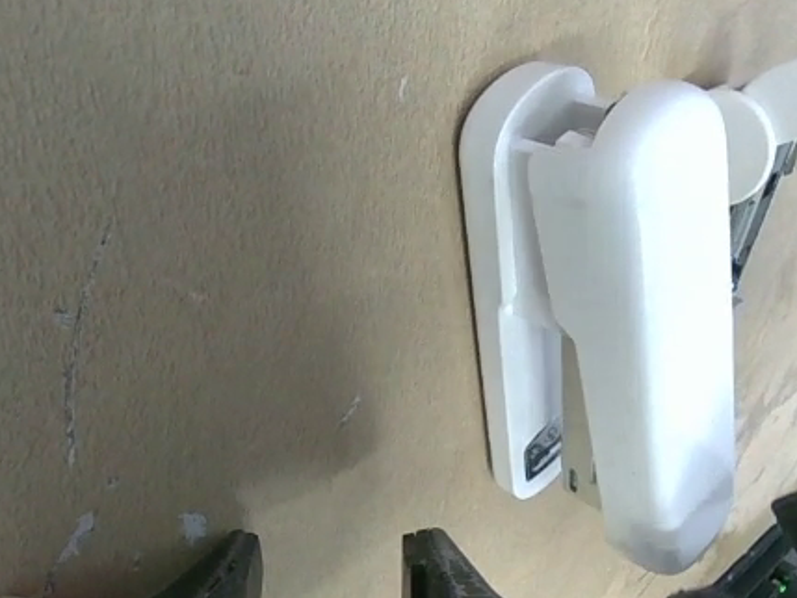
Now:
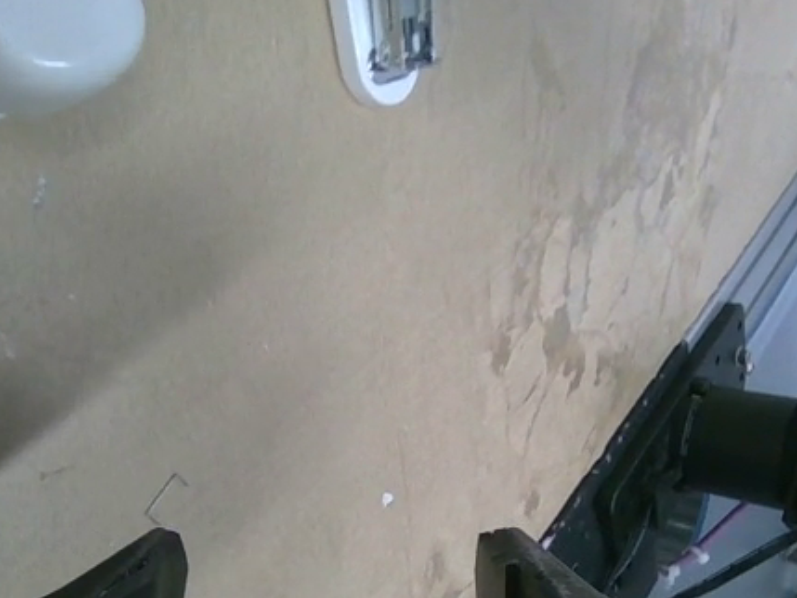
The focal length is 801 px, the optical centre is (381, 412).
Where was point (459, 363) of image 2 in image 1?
[607, 548]
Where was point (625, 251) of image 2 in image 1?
[773, 443]
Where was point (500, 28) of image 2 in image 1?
[769, 246]
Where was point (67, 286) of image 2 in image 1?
[337, 496]
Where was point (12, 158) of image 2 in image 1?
[341, 381]
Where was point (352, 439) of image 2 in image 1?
out of view
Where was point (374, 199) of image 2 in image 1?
hidden
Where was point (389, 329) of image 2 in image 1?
[567, 522]
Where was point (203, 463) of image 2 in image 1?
out of view
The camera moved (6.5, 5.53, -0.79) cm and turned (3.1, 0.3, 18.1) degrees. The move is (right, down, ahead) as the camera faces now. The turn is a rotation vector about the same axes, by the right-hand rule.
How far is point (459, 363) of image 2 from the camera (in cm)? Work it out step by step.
Match in image 1: (607, 548)
Lens distortion: small
Corrected for the turn = (607, 548) rotated by (-3.1, -0.3, -18.1) degrees = (642, 515)
Shift in x = 642 - 459 = 183 px
Pixels from centre = 642 - 381 = 261 px
Depth = (focal length * move right - pixels from centre * move ahead) / shift = (801 * 6.5 - 261 * (-0.79)) / 183 = (5206.5 - (-206.19)) / 183 = 5412.69 / 183 = 29.6 cm
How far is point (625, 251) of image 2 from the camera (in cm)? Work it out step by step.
Match in image 1: (773, 443)
Lens distortion: small
Corrected for the turn = (773, 443) rotated by (-3.1, -0.3, -18.1) degrees = (765, 363)
Shift in x = 765 - 625 = 140 px
Pixels from centre = 765 - 381 = 384 px
Depth = (focal length * move right - pixels from centre * move ahead) / shift = (801 * 6.5 - 384 * (-0.79)) / 140 = (5206.5 - (-303.36)) / 140 = 5509.86 / 140 = 39.4 cm
